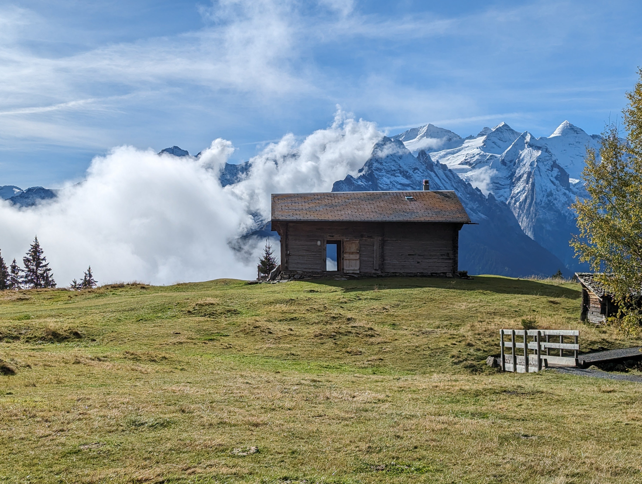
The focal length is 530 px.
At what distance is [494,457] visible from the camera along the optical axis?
9.33 m

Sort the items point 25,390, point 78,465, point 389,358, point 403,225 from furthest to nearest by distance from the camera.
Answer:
point 403,225, point 389,358, point 25,390, point 78,465

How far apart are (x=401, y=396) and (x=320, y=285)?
90.5 feet

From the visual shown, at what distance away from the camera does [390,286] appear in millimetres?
40154

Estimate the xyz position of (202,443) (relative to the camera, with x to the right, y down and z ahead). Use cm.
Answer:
(-216, 366, 958)

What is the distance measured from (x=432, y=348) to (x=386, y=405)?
1054 cm

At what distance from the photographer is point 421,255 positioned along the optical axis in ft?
153

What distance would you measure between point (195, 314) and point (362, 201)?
81.5 feet

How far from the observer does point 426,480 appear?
27.3ft

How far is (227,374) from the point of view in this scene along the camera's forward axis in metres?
17.0

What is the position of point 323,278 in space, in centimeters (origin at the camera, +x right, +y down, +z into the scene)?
(23, 321, 4604)

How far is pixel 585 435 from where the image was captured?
10.7 meters

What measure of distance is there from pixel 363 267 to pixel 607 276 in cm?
3143

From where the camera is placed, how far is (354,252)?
47.2 metres

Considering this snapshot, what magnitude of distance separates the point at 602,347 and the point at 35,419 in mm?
22096

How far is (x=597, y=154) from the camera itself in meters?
16.9

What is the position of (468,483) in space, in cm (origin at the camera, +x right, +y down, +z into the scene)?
(228, 372, 822)

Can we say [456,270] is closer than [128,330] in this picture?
No

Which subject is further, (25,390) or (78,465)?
(25,390)

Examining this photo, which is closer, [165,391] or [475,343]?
[165,391]

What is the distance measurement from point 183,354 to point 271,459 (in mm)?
12934

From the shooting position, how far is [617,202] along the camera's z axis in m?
15.1

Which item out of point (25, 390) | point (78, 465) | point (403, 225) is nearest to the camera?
point (78, 465)
